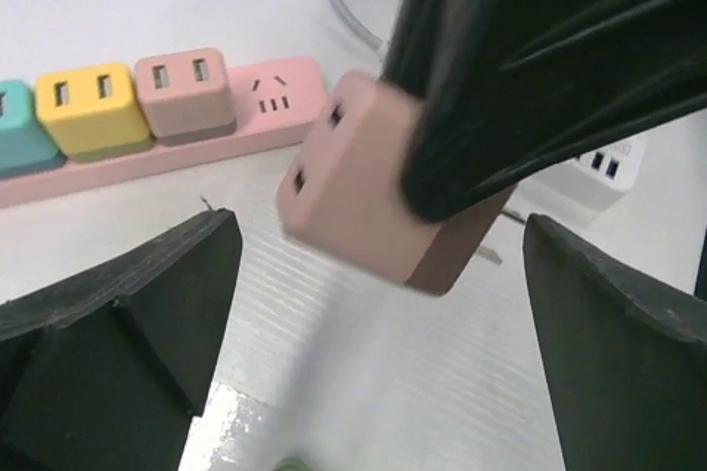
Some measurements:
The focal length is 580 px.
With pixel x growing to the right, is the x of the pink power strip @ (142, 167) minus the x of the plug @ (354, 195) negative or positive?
negative

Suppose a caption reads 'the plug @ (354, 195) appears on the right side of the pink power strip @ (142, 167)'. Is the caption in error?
no

